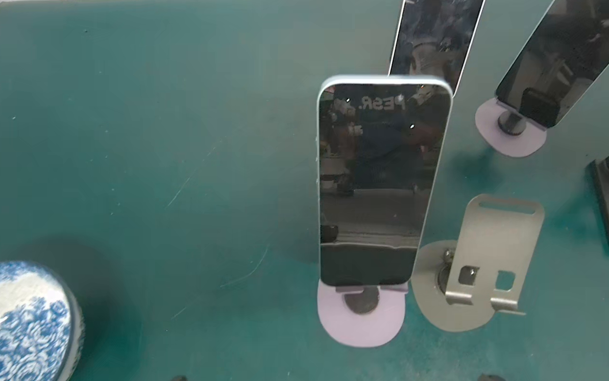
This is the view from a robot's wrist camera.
[request] Which is the closer of the two, the point at (498,264) or the lilac round-based phone stand at (360,326)?
[reply] point at (498,264)
[request] If you stretched a string from the point at (498,264) straight to the lilac round-based phone stand at (360,326), how long would it be? Measure in centimeters.
[reply] 12.8
[request] For the point at (595,373) and the point at (585,150), whose distance to the camera is larger?
[reply] point at (585,150)
[request] Distance between the point at (595,373) and the point at (100,34) please
Measure in centimeters.
[reply] 67.2
[request] In three-dimensional space, how far apart are the point at (566,234) and the point at (38,41)? Measure in centimeters.
[reply] 68.1
